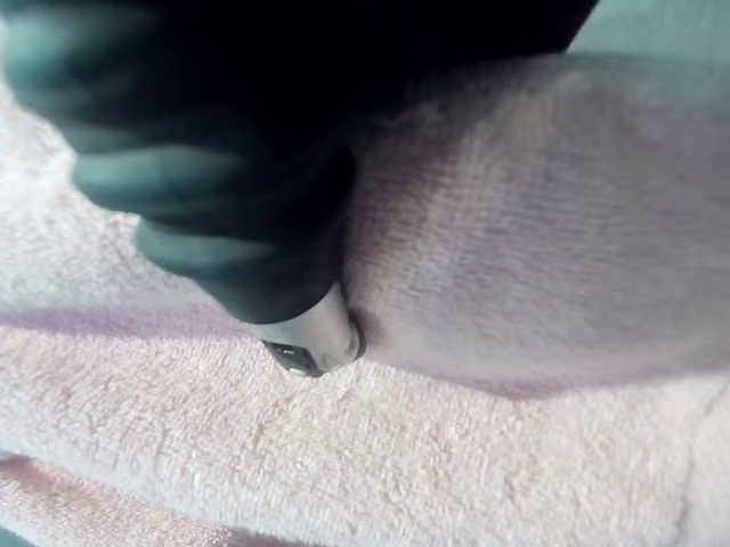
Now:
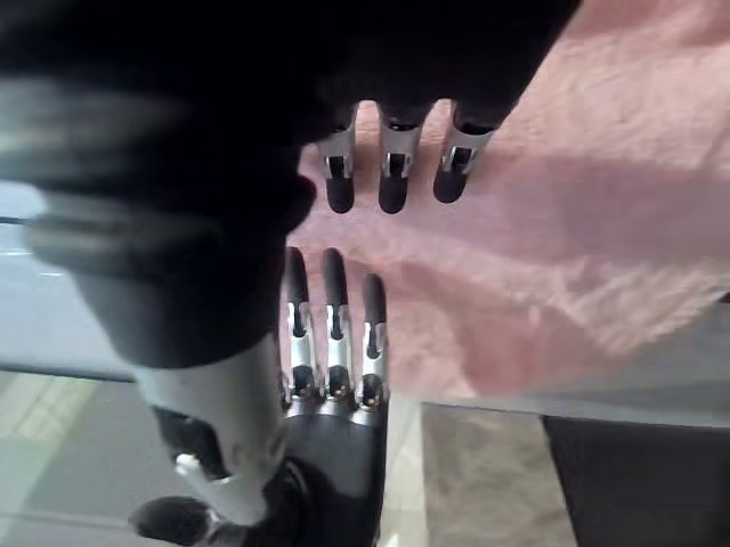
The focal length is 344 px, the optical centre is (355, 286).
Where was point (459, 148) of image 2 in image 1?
moved
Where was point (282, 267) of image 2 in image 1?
on the gripper
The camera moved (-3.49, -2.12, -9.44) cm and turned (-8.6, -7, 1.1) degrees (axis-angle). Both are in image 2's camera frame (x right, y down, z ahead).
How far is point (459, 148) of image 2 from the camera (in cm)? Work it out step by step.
Match in image 1: it moved, so can't triangulate
Depth by eye ≈ 11.6 cm
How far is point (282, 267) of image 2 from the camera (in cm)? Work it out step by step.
Match in image 1: it moves with the camera, so can't triangulate
Depth by eye ≈ 8.2 cm
